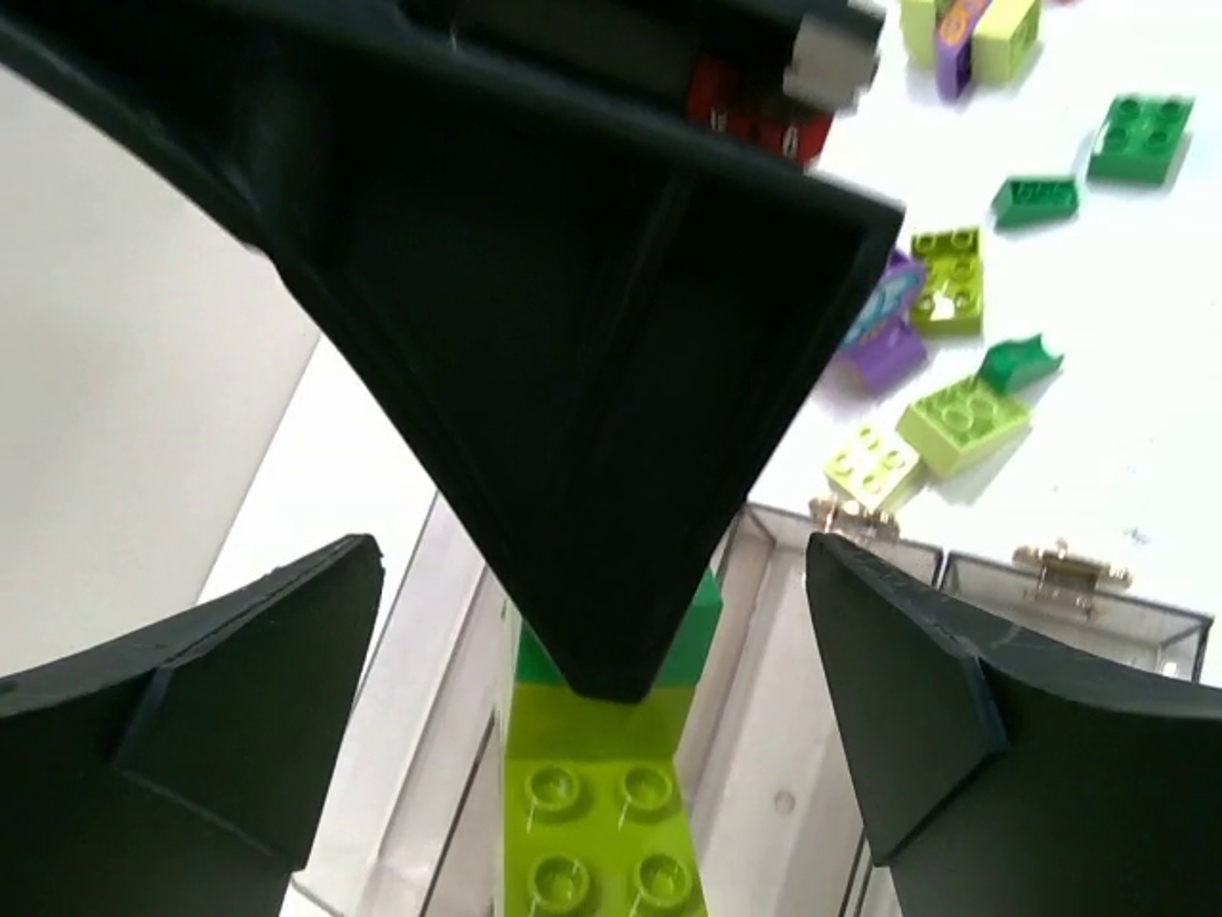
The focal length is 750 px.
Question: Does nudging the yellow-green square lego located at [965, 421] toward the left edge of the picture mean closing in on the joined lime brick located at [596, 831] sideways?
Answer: Yes.

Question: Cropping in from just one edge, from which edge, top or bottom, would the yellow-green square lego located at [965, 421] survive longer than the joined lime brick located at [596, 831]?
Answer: Bottom.

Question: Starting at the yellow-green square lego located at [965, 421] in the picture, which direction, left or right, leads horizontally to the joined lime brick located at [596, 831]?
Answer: Left.

